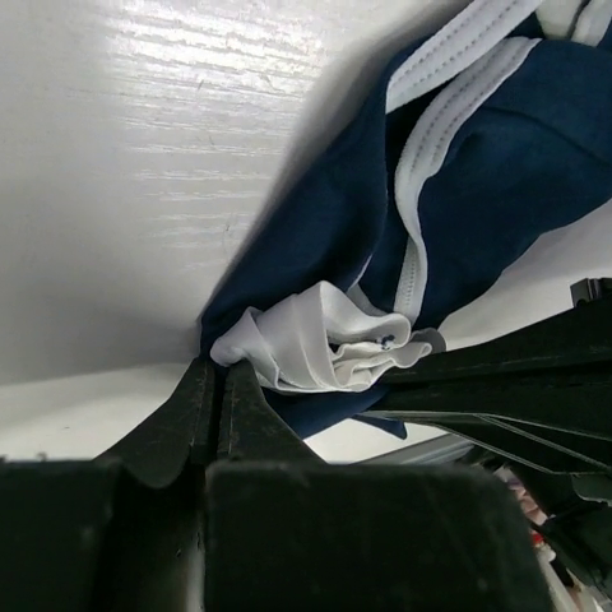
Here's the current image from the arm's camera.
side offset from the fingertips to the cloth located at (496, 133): right: 0.07 meters
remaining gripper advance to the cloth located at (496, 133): 0.03 meters
